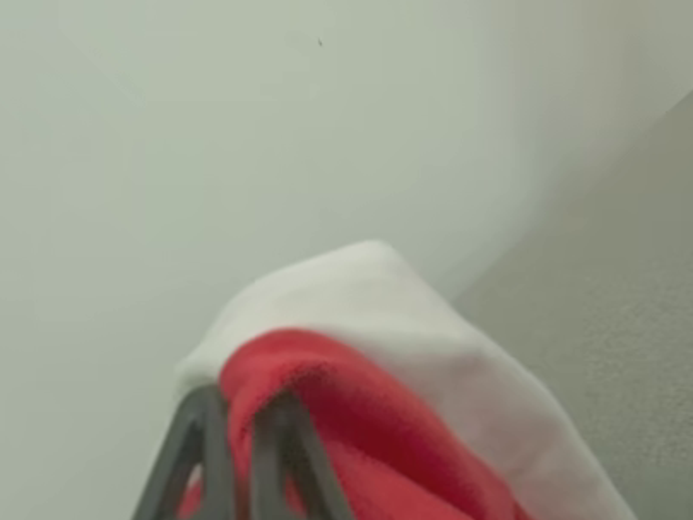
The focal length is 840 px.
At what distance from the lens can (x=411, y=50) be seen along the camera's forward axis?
1119 mm

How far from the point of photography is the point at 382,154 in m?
1.070

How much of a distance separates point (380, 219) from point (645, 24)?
2.419 ft

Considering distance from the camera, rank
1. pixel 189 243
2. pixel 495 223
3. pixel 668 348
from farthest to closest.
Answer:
pixel 495 223
pixel 189 243
pixel 668 348

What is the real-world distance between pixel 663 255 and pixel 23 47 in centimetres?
59.5

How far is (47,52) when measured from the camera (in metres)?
0.767

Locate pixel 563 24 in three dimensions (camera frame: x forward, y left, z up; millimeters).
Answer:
(1362, -329, 357)

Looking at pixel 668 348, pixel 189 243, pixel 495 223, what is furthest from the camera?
pixel 495 223

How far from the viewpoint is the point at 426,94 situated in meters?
1.135

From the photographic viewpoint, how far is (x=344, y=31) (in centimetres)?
103.7

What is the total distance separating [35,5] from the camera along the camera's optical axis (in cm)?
76.1

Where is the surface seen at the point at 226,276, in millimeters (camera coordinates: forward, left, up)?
(849, 122, -17)

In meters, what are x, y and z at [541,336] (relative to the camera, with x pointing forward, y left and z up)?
(0.693, -0.157, -0.063)

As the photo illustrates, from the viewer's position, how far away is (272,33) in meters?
0.955

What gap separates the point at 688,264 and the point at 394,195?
438 mm

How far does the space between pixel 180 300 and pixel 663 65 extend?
110.3 cm

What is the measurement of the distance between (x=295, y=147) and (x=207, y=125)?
0.121m

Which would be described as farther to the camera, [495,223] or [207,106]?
[495,223]

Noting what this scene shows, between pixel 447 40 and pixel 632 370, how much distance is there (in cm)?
68.7

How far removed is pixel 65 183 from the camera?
774 millimetres

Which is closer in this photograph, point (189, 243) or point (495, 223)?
point (189, 243)

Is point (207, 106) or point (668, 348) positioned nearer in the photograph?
point (668, 348)

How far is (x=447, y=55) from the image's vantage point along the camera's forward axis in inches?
45.94
